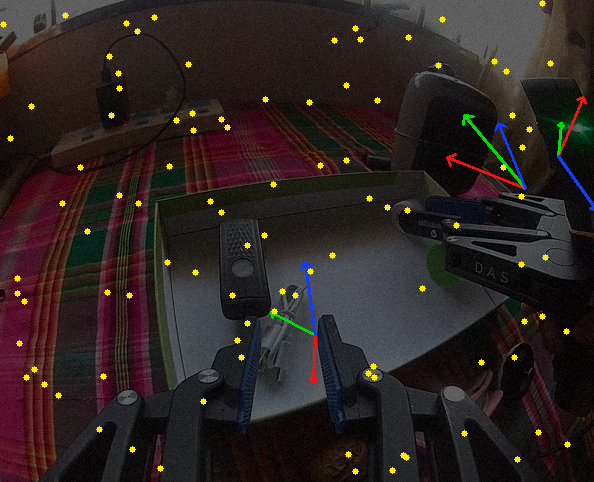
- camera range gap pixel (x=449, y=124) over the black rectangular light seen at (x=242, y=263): 0.07 metres
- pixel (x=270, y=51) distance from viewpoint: 0.38 metres
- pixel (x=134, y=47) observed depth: 0.28 metres
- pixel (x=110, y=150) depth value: 0.28 metres
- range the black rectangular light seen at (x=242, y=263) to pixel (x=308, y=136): 0.25 metres
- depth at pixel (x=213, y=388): 0.07 metres
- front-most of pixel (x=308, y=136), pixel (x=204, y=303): pixel (x=204, y=303)
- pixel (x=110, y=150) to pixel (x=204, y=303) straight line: 0.28 metres
